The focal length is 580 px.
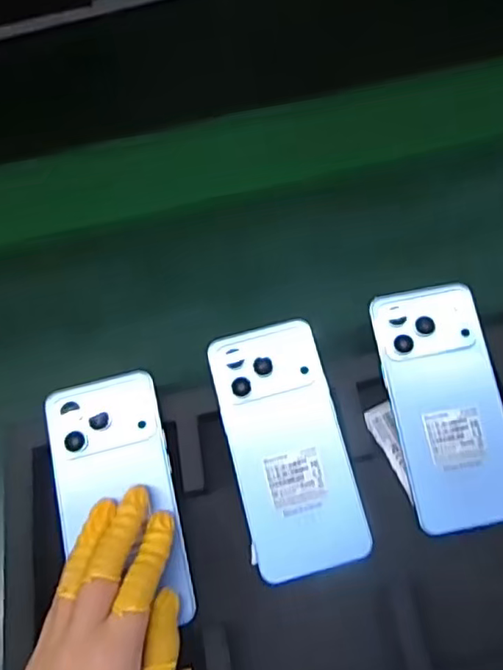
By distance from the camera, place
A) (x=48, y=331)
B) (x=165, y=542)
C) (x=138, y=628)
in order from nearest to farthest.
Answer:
(x=138, y=628) → (x=165, y=542) → (x=48, y=331)

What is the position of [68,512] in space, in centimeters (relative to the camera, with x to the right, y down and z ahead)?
(-12.0, 11.5, 40.3)

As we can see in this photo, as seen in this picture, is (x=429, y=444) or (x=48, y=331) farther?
(x=48, y=331)

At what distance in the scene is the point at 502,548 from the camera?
37.8cm

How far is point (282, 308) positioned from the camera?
0.475 meters

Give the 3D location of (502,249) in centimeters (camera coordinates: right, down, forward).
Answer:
(22.3, -7.7, 49.9)

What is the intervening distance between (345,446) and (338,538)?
59mm

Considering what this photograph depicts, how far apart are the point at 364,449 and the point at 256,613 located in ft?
0.403

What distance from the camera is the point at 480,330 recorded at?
40.8 cm

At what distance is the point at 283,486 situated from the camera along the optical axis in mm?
399

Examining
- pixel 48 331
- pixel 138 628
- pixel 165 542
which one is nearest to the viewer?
pixel 138 628

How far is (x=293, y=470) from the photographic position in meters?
0.401

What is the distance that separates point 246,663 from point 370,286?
0.279m

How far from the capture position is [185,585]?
38.6cm

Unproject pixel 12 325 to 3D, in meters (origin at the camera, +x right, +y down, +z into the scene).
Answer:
(-0.195, -0.010, 0.488)

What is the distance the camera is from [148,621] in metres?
0.355

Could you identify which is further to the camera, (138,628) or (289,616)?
(289,616)

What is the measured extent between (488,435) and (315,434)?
119mm

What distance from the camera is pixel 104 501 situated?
1.291 feet

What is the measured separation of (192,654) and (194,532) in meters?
0.067

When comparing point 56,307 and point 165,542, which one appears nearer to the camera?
point 165,542

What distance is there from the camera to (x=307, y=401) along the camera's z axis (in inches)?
16.12

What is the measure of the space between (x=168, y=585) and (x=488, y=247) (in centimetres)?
37.2
